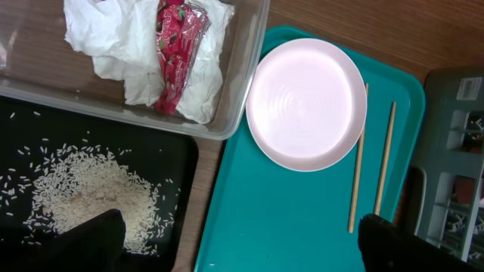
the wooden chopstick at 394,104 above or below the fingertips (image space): above
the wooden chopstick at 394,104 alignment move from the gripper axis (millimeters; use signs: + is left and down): (-249, 57)
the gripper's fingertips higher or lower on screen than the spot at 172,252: higher
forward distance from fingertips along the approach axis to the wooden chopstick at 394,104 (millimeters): 314
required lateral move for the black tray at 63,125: left
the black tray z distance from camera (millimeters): 294
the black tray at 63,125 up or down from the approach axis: down
